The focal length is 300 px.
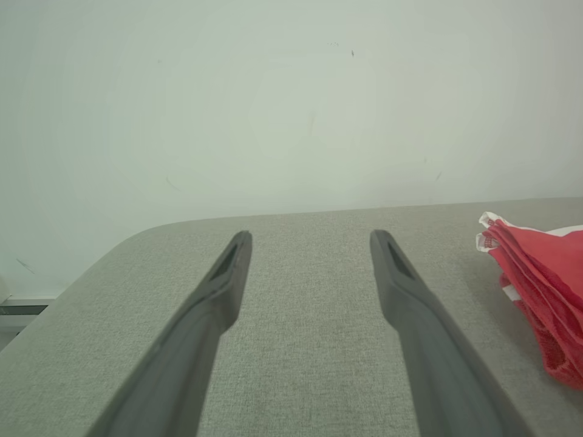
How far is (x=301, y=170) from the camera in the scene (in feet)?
2.12

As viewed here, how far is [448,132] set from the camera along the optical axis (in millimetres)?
595

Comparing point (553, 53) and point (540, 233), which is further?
point (553, 53)

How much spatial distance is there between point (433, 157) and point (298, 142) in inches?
11.42

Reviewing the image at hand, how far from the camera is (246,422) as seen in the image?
0.20 m

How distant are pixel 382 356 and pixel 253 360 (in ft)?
0.35

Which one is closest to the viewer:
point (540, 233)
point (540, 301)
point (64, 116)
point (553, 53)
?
point (540, 301)

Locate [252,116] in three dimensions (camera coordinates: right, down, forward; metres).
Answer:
(-0.077, -0.207, 0.610)

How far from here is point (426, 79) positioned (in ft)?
1.84

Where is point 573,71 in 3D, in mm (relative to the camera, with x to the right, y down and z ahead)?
(551, -290, 532)

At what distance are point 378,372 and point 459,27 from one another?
60.8cm

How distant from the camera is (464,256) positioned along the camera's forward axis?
1.064ft

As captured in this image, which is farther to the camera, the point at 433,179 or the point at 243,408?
the point at 433,179

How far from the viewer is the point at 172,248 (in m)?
0.44

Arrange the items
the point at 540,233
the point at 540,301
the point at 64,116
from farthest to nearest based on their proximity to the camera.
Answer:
1. the point at 64,116
2. the point at 540,233
3. the point at 540,301

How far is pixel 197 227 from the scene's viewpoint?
499mm

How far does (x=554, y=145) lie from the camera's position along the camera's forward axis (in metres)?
0.59

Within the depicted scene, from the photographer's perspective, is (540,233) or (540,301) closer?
(540,301)

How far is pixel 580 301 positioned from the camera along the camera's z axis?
0.579 feet

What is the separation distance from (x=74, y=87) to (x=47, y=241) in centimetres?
40.3

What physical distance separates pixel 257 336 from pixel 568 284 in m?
0.25

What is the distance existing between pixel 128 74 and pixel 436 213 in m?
0.63

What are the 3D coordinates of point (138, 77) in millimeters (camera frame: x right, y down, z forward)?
(-298, -276, 596)
